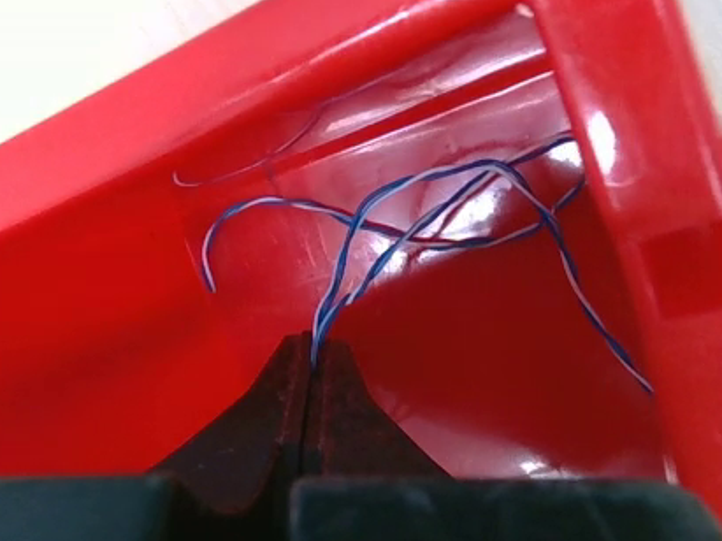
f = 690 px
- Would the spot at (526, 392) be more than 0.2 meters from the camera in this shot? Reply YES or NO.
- NO.
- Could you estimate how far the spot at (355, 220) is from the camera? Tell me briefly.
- 0.145 meters or so.
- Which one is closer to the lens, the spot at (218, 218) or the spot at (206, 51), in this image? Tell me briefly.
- The nearer one is the spot at (206, 51).
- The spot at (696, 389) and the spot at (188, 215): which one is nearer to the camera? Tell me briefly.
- It looks like the spot at (696, 389) is nearer.
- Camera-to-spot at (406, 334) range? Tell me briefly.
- About 0.149 meters.
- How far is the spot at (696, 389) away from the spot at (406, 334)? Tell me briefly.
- They're about 0.086 meters apart.
